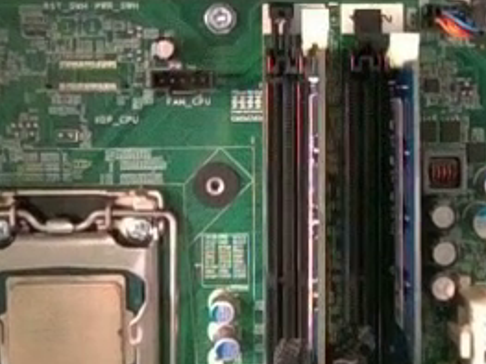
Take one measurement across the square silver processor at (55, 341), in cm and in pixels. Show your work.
True span: about 3.1 cm
Opposite edges: (2, 341), (124, 341)
Span in pixels = 124 - 2 = 122 px
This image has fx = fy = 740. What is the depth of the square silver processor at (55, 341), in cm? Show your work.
Distance = focal length * true span / span in pixels = 740 * 3.1 / 122 = 18.8 cm
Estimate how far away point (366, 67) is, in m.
0.181
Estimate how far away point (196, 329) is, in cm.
19.1
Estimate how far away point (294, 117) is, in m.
0.177
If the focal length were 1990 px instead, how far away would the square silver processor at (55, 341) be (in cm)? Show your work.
Distance = focal length * true span / span in pixels = 1990 * 3.1 / 122 = 50.6 cm
